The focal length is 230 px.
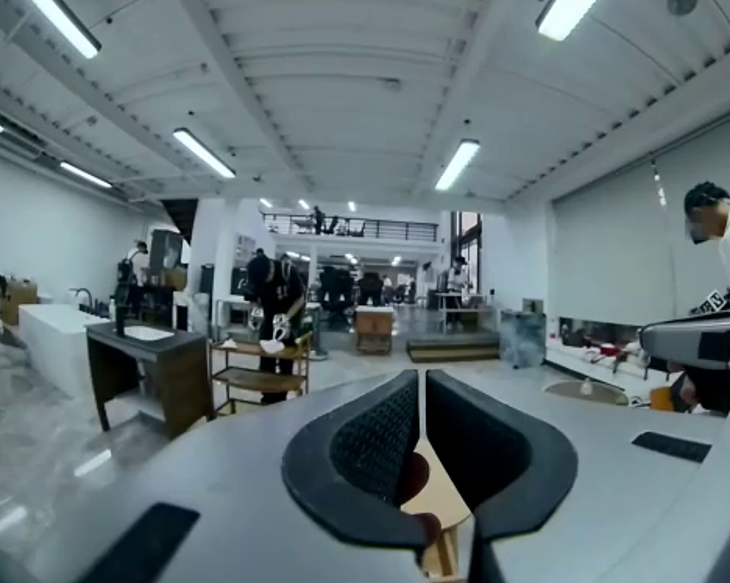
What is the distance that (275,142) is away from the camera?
7.937 feet

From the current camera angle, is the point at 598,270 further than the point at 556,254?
No

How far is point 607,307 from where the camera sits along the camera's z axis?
1860 mm

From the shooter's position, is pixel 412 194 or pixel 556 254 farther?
pixel 412 194

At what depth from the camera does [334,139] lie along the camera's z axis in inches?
97.67

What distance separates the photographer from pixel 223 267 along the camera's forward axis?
405.0 cm

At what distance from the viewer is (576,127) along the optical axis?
1.400 meters

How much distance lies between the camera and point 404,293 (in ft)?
17.824

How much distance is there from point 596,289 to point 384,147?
3194 millimetres

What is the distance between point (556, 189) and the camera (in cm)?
232.8

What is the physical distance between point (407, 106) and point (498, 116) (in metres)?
0.903

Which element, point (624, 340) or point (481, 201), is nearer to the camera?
point (624, 340)

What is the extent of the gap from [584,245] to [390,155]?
2822 mm

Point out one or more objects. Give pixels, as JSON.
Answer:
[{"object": "dark cabinet", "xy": [152, 368]}, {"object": "wooden coffee table", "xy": [434, 494]}]

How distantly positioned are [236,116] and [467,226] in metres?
4.736

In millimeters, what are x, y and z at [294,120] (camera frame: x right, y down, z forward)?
(-848, -1785, 2159)

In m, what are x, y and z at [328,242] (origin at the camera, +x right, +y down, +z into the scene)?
(-0.817, -1.056, 5.134)

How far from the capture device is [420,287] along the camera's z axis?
5319mm
